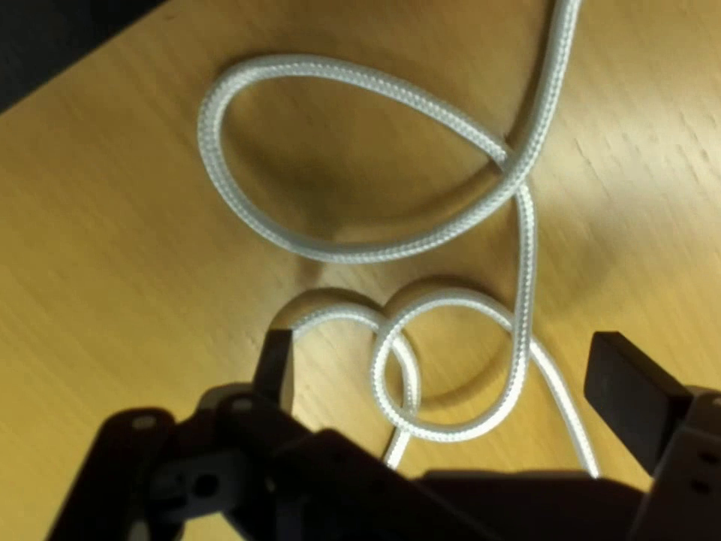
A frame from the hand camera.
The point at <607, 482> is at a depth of 96mm.
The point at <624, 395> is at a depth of 142mm.
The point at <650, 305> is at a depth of 200mm.
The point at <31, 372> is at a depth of 217mm.
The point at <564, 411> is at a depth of 213mm.
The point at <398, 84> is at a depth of 170mm.
